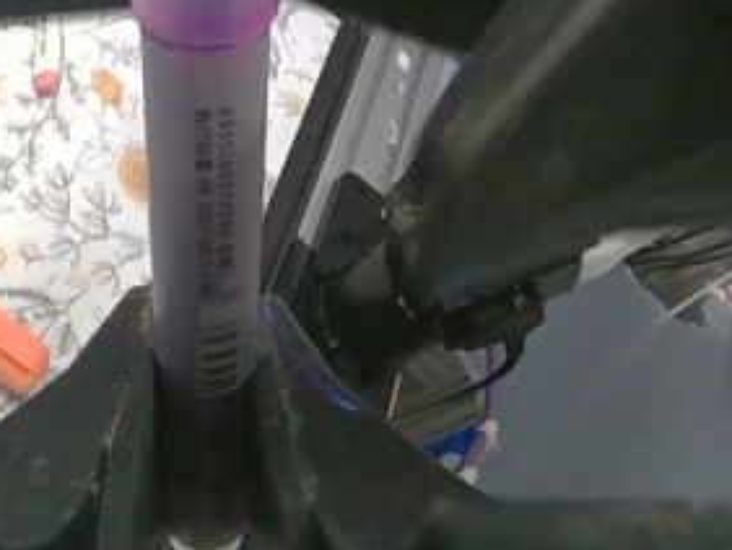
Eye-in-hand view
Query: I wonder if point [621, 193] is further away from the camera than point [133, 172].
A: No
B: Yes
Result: A
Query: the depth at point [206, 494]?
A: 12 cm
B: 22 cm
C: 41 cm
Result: A
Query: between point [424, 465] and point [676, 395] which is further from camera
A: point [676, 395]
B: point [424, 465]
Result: A
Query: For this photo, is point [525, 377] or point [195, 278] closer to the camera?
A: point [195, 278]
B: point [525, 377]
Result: A
